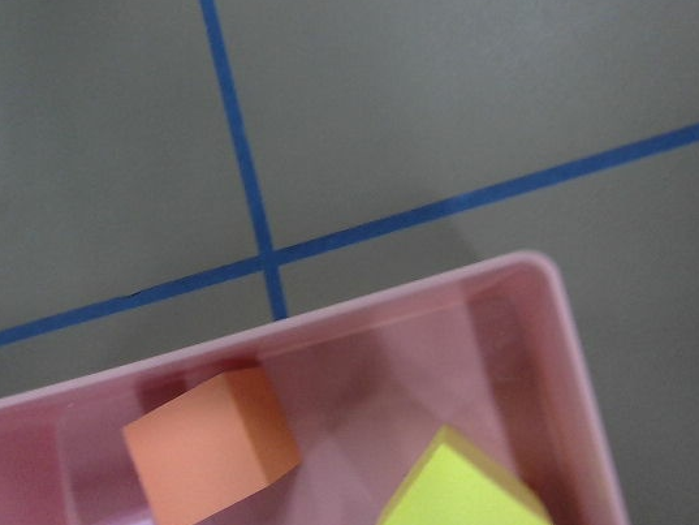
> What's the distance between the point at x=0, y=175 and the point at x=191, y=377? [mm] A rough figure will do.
212 mm
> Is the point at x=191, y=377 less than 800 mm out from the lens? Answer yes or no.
yes
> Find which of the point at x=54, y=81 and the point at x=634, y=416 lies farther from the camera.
the point at x=54, y=81
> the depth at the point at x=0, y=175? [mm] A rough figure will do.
426 mm
